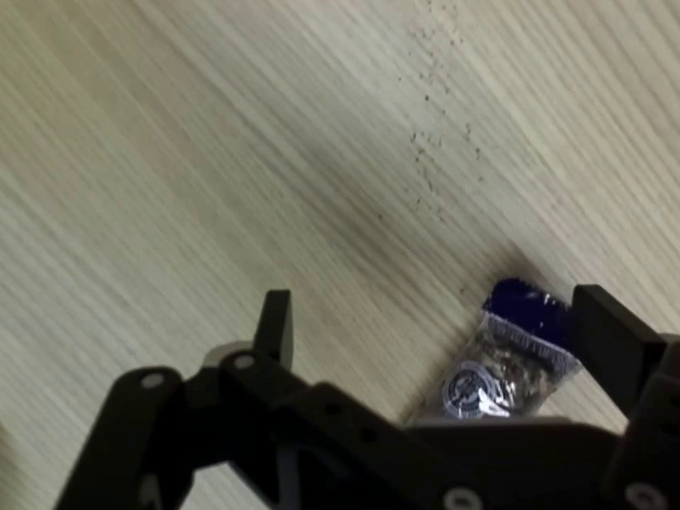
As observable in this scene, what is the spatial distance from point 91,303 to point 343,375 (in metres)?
0.11

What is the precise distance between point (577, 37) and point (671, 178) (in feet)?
0.20

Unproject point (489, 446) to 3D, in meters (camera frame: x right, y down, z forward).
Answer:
(0.026, 0.033, 0.089)

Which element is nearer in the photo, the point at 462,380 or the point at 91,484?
the point at 91,484

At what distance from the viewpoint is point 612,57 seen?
0.18m

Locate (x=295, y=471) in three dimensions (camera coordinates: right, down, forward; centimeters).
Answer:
(-0.8, 3.9, 9.4)

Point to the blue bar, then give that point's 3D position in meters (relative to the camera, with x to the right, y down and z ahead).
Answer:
(499,368), at (0.057, 0.041, 0.186)

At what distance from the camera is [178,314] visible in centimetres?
20.9

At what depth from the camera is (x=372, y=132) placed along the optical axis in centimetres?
19.1

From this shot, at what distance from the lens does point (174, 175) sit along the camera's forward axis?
0.20 metres

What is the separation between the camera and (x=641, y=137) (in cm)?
18.6

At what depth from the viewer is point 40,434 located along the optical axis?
223 millimetres

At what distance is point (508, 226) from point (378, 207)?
4.9 cm

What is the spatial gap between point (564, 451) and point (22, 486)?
23.8 centimetres

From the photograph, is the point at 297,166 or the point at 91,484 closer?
the point at 91,484

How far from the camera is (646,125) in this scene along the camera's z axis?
18.5cm

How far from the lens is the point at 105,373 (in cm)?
21.6

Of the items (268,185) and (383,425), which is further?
(268,185)
